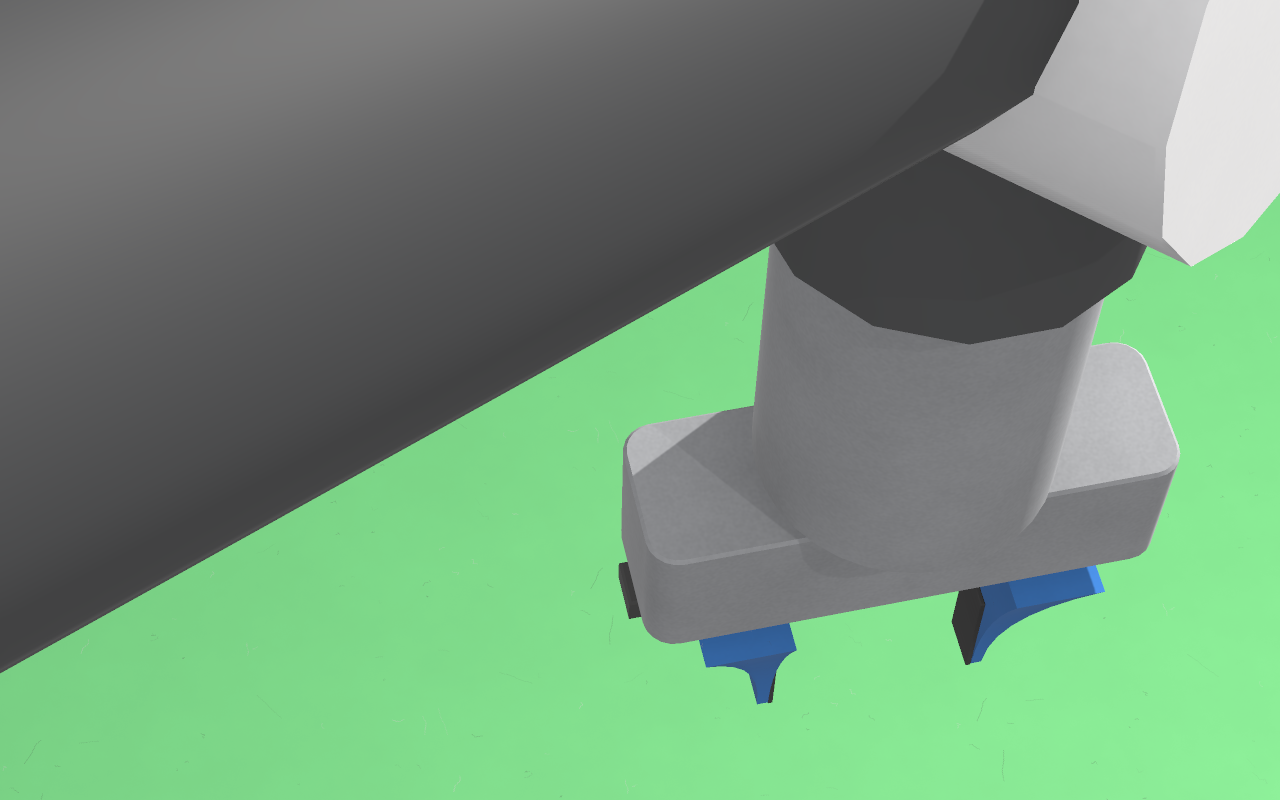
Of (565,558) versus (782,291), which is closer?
(782,291)

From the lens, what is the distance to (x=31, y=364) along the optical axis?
7.49 inches

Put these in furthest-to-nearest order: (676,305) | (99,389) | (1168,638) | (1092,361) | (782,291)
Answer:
(676,305) > (1168,638) > (1092,361) > (782,291) > (99,389)

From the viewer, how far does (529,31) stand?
231 millimetres

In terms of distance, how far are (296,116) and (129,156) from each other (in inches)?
0.66

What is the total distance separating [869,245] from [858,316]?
0.017 meters

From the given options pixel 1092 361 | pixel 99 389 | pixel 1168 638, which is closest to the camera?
pixel 99 389

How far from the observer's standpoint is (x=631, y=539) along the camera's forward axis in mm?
477

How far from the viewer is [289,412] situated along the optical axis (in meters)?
0.214

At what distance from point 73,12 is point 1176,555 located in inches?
69.58

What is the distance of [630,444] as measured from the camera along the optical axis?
0.468 metres

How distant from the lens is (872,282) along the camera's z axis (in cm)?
38.0

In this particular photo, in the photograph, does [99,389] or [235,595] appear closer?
[99,389]

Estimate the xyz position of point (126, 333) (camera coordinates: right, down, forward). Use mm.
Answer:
(-37, -5, 197)

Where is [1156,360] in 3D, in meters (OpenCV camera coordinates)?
(0.388, -0.030, 2.040)

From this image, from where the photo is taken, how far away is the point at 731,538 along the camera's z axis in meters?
0.459

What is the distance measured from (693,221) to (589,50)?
0.025 m

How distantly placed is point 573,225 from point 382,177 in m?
0.026

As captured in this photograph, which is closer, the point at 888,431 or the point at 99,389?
the point at 99,389

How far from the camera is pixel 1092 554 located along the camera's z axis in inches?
19.14

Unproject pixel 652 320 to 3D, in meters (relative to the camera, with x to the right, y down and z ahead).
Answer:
(0.010, -0.060, 2.068)

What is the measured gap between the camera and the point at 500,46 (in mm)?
228

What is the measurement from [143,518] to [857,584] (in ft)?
0.923
